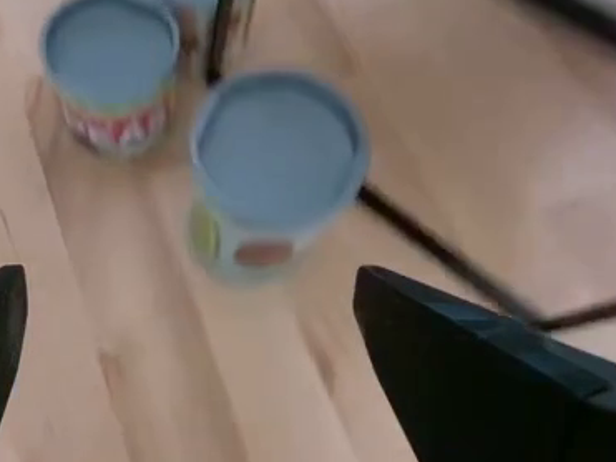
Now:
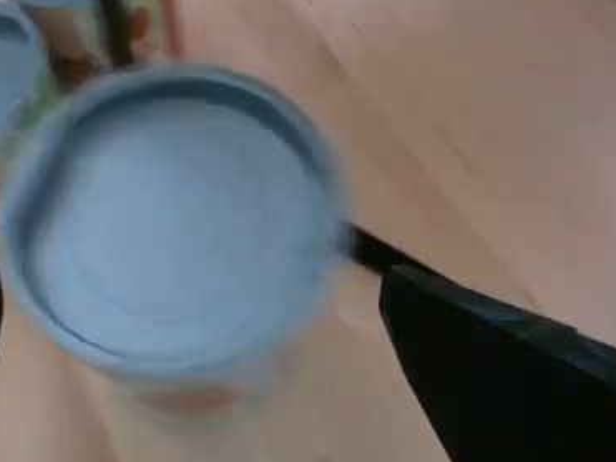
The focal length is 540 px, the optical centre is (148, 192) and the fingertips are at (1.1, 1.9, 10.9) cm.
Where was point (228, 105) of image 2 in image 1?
[312, 97]
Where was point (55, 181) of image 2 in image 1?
[213, 127]
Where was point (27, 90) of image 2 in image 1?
[169, 62]
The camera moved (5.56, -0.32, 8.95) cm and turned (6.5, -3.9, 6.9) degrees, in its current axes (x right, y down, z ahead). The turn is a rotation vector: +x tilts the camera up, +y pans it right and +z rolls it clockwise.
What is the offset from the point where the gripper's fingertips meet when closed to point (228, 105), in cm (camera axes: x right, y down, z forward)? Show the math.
Match in image 1: (312, 97)
Lens distortion: small
Without the rotation = (312, 97) rotated by (-6.5, 3.9, -6.9) degrees = (341, 136)
Disparity in x = 341 - 228 = 113 px
Pixels from centre = 341 - 148 = 193 px
Depth = (focal length * move right - pixels from centre * move ahead) / disparity = (540 * 5.56 - 193 * 8.95) / 113 = (3002.4 - 1727.35) / 113 = 1275.05 / 113 = 11.3 cm
Right of the camera = (x - centre x) * depth / focal length = (228 - 148) * 11.3 / 540 = 1.7 cm
Down from the camera = (y - centre y) * depth / focal length = (105 - 192) * 11.3 / 540 = -1.8 cm
Offset = (right, down, depth) - fingertips = (1.7, -1.8, 11.3) - (1.1, 1.9, 10.9) = (0.6, -3.7, 0.4) cm
Is that point where the fingertips would close? no
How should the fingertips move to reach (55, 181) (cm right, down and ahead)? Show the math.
Match in image 1: (213, 127)
Lens distortion: small
Without the rotation = (213, 127) rotated by (-6.5, 3.9, -6.9) degrees = (245, 179)
Disparity in x = 245 - 55 = 190 px
Pixels from centre = 245 - 148 = 97 px
Depth = (focal length * move right - pixels from centre * move ahead) / disparity = (540 * 5.56 - 97 * 8.95) / 190 = (3002.4 - 868.15) / 190 = 2134.25 / 190 = 11.2 cm
Right of the camera = (x - centre x) * depth / focal length = (55 - 148) * 11.2 / 540 = -1.9 cm
Down from the camera = (y - centre y) * depth / focal length = (181 - 192) * 11.2 / 540 = -0.2 cm
Offset = (right, down, depth) - fingertips = (-1.9, -0.2, 11.2) - (1.1, 1.9, 10.9) = (-3.0, -2.1, 0.3) cm
Is that point where the fingertips would close? no
